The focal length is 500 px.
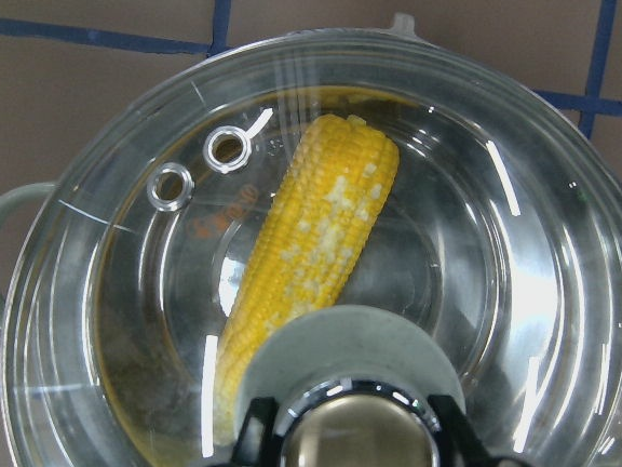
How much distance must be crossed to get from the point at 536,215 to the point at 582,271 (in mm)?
29

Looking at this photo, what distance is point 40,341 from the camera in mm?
184

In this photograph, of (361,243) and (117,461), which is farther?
(361,243)

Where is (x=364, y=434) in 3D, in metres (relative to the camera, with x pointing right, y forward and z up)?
(0.013, 0.125, -0.050)

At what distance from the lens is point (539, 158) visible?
0.647 ft

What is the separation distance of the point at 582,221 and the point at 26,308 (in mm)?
211

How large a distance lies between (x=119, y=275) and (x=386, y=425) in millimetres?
134

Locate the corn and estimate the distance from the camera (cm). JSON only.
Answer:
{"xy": [311, 243], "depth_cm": 23.5}

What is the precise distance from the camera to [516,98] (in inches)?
7.39

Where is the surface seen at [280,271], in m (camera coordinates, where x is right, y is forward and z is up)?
(-0.015, 0.240, -0.018)

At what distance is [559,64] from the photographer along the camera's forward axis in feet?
1.039

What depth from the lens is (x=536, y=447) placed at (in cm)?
21.4

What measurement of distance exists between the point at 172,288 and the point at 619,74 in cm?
30.1

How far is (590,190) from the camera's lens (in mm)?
188

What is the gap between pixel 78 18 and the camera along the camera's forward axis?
1.020 ft

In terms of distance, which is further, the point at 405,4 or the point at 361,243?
the point at 405,4

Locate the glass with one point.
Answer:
(506,254)

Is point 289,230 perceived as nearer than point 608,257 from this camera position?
No

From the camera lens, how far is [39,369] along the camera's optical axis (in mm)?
184
